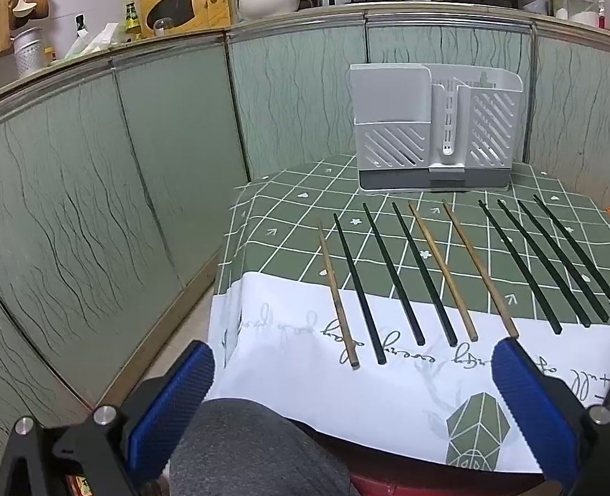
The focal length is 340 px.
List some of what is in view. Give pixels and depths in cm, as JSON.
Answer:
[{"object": "utensil holder", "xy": [439, 128], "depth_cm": 41.4}, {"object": "tablecloth", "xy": [295, 205], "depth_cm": 48.2}]

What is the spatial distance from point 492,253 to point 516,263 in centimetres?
3.1

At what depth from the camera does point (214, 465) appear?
193 mm

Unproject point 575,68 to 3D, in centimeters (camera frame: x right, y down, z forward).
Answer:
(67.0, -47.2, 55.7)

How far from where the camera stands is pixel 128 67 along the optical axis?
63.2 centimetres

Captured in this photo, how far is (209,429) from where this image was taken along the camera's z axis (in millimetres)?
219

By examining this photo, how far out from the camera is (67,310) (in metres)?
0.578

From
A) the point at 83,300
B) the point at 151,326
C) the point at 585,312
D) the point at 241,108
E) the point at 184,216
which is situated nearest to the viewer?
the point at 585,312

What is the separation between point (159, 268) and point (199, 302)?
222 millimetres

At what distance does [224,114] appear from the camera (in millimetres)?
1016

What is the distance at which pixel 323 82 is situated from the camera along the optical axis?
0.891 m

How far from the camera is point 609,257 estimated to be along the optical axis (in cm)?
29.0

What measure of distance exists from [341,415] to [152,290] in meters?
0.725

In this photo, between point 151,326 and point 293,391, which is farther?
point 151,326

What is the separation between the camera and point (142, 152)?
74.0 centimetres

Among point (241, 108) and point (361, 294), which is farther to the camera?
point (241, 108)

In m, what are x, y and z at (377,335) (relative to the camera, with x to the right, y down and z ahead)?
(0.060, 0.074, 0.275)

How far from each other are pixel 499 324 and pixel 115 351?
809 millimetres
